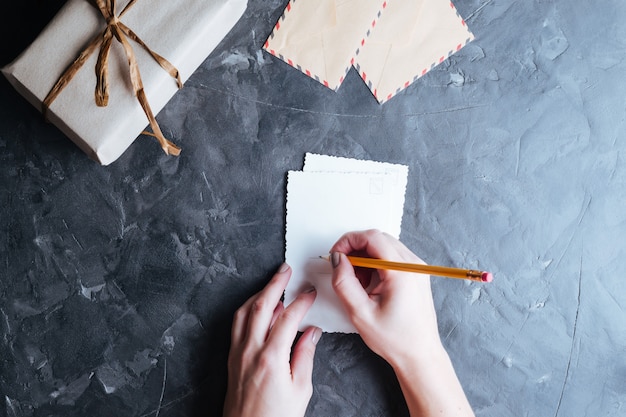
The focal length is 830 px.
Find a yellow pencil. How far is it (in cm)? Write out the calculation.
Position in the image: (420, 269)
Edges: (320, 257), (492, 277)
Size in the image = √((492 − 320)² + (277 − 257)²) = 173 px
True size ≈ 17.0 cm
Depth = focal length × true size / size in the image = 830 × 17.0 / 173 = 81.6 cm
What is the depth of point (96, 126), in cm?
83.3
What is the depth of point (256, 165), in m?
0.943
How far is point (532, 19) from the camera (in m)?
0.947
